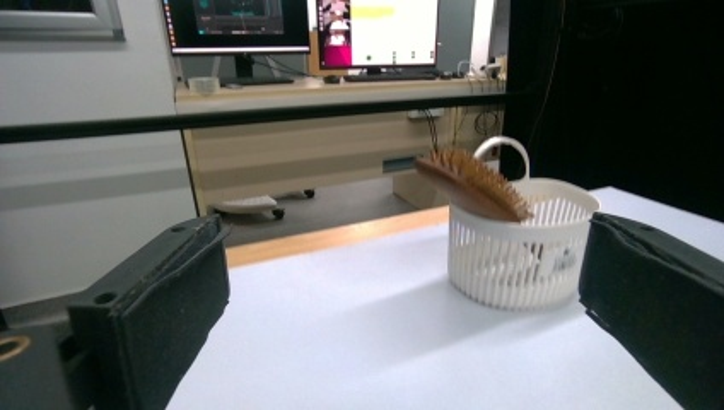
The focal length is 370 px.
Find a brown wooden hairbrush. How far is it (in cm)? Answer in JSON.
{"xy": [478, 190], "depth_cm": 32.1}
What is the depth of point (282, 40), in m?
1.70
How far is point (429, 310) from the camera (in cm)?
38.6
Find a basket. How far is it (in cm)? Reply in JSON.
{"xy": [514, 260], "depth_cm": 35.4}
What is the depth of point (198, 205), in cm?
141.9
